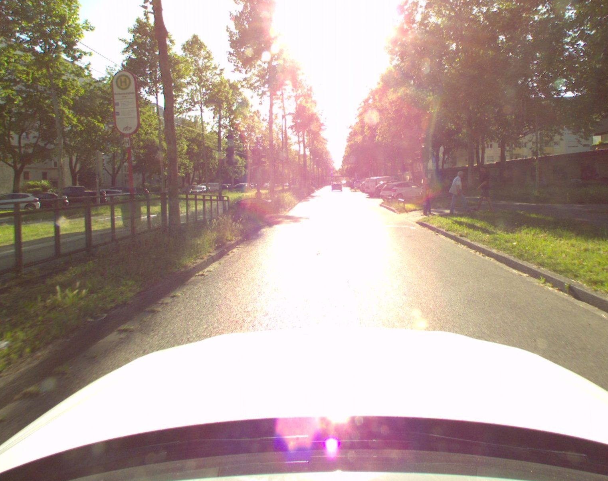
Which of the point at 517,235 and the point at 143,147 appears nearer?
the point at 517,235

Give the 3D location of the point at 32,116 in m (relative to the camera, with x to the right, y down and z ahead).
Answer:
(-25.87, -11.84, 37.52)

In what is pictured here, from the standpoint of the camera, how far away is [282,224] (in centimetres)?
1420

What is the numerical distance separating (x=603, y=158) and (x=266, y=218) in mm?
43471

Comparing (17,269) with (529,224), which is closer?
(17,269)

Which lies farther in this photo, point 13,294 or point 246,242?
point 246,242

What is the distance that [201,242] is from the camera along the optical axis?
811 cm

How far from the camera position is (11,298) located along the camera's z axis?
15.4ft

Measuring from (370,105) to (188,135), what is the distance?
125ft

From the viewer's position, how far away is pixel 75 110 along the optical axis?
3809 centimetres

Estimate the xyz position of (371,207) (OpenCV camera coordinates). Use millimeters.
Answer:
(4050, -1971, 22701)

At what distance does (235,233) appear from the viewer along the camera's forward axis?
1046 cm

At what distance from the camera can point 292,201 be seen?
75.3ft

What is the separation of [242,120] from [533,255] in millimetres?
56601

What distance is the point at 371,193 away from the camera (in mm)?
38528

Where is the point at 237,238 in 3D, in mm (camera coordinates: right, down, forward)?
(-1606, -86, 9795)

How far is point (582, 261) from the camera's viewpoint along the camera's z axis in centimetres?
588

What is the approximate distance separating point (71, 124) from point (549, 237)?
38796mm

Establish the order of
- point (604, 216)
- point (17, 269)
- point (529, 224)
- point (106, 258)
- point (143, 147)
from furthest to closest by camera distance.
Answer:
point (143, 147), point (604, 216), point (529, 224), point (106, 258), point (17, 269)

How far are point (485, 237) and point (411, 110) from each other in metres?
25.6

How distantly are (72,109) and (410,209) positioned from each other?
3549 cm

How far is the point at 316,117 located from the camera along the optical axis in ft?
181

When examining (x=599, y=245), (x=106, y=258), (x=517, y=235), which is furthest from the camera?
(x=517, y=235)
